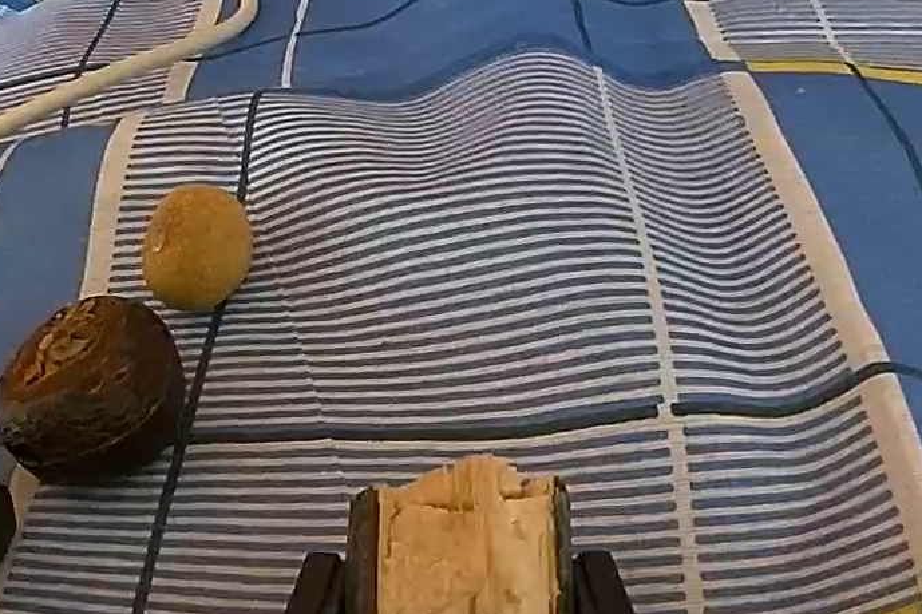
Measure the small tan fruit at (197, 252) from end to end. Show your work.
Actual size ≈ 2.8 cm
Edge pixels: (197, 185), (197, 311)
Size in the image = 311 − 185 = 126 px
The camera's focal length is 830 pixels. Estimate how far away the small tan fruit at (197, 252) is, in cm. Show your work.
Distance from the camera = focal length × actual size ÷ size in the image = 830 × 2.8 ÷ 126 = 18.4 cm
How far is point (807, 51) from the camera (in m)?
0.208
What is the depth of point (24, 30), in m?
0.293
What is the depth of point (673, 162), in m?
0.180
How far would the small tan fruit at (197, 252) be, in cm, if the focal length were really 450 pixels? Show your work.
Distance from the camera = focal length × actual size ÷ size in the image = 450 × 2.8 ÷ 126 = 10.0 cm
